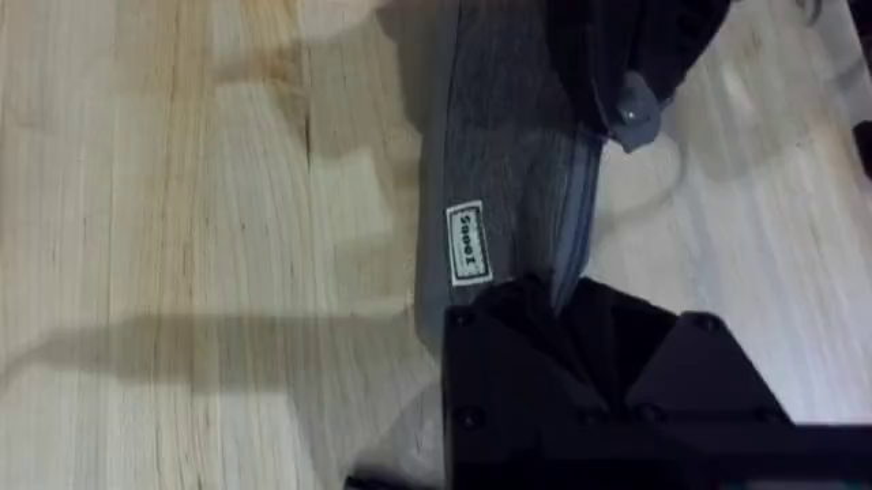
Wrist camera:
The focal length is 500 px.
What length does the small white label have? Give it in centimetres. Round it. Leave out the unit.
4

